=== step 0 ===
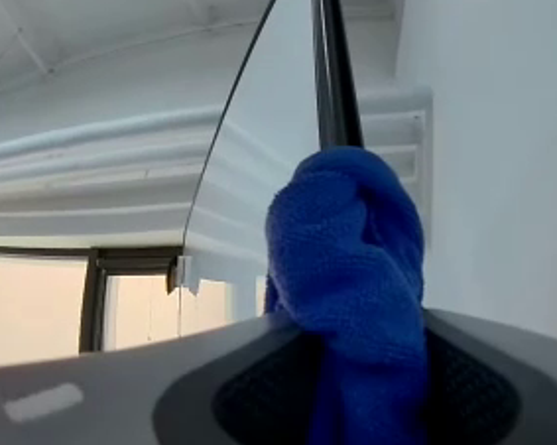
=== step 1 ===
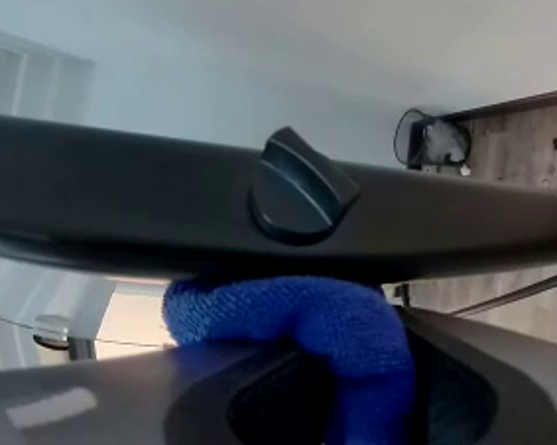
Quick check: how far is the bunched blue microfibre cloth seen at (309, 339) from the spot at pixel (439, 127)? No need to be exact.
1.3 m

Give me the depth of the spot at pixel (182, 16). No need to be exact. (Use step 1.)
0.6 m

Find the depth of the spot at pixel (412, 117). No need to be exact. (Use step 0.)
1.0 m

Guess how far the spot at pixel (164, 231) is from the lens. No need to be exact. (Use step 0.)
1.6 m

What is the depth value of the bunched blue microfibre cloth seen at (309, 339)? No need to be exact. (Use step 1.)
0.1 m

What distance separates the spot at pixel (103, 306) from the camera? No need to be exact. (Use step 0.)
1.8 m

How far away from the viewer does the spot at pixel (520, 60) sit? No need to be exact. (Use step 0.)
0.4 m

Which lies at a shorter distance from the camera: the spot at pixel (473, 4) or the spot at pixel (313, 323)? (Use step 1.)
the spot at pixel (313, 323)

